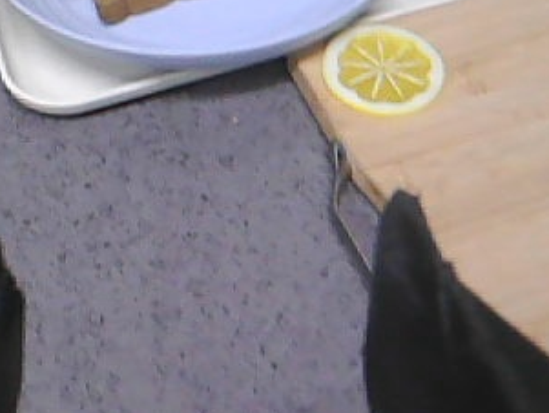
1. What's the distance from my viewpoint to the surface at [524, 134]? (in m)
I'd estimate 0.412 meters.
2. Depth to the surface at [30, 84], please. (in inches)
I'd say 17.1 inches.
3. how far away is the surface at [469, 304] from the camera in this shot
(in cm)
10.0 centimeters.
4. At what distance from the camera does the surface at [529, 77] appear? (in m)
0.432 meters, roughly.
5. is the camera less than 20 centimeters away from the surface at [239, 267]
no
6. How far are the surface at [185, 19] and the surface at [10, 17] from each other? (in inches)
Looks like 3.8 inches.
